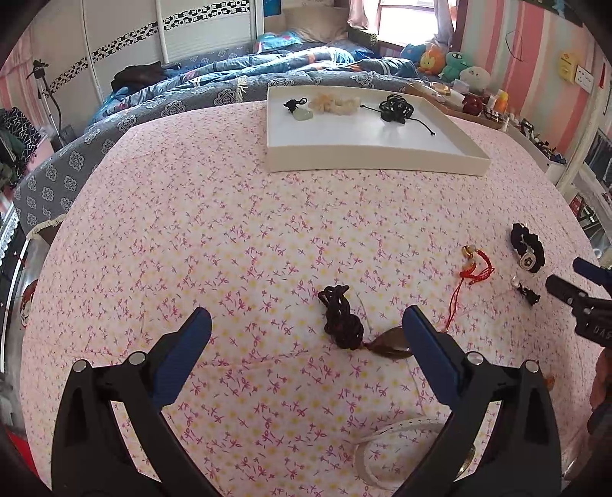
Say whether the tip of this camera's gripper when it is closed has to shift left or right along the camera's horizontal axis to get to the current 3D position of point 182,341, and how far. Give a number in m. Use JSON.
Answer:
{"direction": "left", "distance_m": 0.048}

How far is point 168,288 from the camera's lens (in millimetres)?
171

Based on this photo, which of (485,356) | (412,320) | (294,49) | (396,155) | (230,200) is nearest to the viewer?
(412,320)

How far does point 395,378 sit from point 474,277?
12.2 cm

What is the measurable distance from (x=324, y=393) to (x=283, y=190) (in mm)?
192

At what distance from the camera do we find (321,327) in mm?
160

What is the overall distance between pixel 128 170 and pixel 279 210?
0.263m

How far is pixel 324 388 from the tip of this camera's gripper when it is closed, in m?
0.061

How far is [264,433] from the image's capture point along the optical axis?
4.47 inches

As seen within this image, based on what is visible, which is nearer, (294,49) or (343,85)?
(343,85)

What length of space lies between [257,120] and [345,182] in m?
0.204

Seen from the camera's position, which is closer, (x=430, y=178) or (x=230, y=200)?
(x=230, y=200)

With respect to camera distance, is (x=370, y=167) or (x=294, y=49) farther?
(x=294, y=49)

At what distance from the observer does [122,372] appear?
0.168 feet

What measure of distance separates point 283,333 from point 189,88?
144.3 centimetres

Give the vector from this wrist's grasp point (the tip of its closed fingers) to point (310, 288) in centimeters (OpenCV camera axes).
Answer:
(0.4, -0.1, 4.7)

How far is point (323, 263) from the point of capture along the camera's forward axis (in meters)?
0.191

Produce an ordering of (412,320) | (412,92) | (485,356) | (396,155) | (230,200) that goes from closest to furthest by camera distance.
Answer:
(412,320) → (485,356) → (230,200) → (396,155) → (412,92)

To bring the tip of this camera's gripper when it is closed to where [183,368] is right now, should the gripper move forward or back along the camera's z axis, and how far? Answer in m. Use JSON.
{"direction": "back", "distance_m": 0.056}

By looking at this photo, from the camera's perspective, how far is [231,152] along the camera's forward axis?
284 millimetres

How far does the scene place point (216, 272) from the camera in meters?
0.183

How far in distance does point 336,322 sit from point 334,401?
5.5cm

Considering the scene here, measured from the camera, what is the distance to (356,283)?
18.1cm

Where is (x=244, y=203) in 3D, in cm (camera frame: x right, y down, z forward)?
(-6.1, -4.1, 22.9)

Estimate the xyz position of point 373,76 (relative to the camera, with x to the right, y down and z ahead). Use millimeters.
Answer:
(238, -592, 658)

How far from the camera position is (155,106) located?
55.2cm

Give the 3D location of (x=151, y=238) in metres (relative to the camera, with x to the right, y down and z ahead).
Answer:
(-0.154, -0.005, 0.200)
